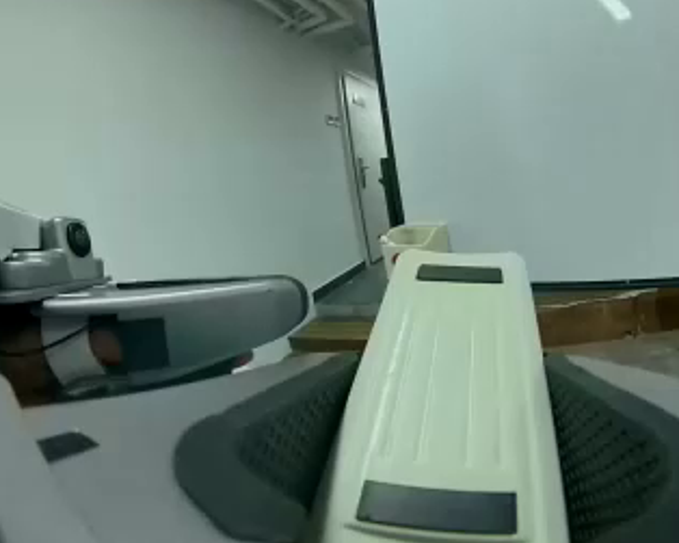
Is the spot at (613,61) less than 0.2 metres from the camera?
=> no
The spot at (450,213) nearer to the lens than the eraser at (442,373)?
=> no
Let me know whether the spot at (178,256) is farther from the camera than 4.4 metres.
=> no
